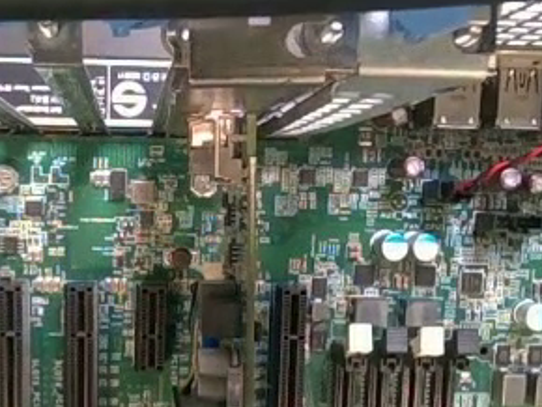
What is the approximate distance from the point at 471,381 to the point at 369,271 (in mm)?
48

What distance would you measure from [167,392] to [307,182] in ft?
0.249

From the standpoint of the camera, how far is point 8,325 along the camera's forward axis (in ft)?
0.667

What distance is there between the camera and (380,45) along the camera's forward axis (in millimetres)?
113

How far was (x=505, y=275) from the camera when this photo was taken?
9.28 inches

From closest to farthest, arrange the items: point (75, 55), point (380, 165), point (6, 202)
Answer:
point (75, 55) → point (6, 202) → point (380, 165)

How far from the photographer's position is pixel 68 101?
0.501 ft

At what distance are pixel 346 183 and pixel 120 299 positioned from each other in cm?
7.6

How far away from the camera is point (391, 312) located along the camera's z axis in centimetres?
22.9

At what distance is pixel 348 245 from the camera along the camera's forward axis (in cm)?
22.7

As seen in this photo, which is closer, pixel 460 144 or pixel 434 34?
pixel 434 34

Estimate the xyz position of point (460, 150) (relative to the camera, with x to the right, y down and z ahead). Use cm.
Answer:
(5.5, -1.5, 23.1)

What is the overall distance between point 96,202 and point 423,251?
0.319 ft

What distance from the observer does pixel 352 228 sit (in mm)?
227

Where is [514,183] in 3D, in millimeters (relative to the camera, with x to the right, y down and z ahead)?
(68, -5, 223)

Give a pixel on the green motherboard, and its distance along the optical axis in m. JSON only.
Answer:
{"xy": [64, 202], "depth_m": 0.211}

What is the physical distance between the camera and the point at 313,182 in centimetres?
22.4
